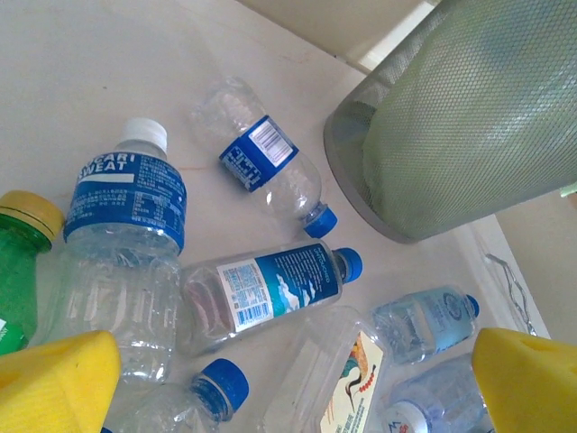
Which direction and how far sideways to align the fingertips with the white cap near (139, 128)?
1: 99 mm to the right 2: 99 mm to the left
2: 99 mm to the left

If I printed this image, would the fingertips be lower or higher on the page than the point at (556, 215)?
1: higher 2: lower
2: lower

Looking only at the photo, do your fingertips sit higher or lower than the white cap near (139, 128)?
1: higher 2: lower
2: lower

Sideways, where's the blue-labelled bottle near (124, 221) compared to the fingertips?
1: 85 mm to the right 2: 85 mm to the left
2: 85 mm to the left

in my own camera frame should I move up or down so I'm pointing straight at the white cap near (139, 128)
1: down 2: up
2: up

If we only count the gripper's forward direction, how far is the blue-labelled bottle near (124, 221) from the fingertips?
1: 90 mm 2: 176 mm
1: 90 mm

